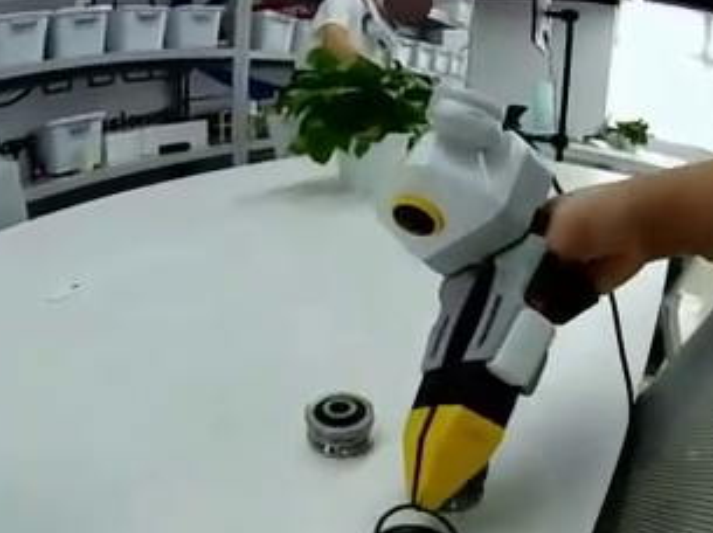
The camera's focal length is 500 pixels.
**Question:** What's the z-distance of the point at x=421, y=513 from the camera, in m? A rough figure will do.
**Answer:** 0.23 metres.

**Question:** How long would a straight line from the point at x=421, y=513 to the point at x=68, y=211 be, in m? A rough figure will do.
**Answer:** 1.11 metres.

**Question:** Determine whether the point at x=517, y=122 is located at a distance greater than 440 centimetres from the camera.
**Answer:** No.

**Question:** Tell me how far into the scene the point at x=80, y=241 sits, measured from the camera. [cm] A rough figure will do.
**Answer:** 77 centimetres.

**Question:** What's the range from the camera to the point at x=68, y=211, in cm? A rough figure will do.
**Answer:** 103 centimetres.

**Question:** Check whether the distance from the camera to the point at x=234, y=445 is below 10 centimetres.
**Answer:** No.

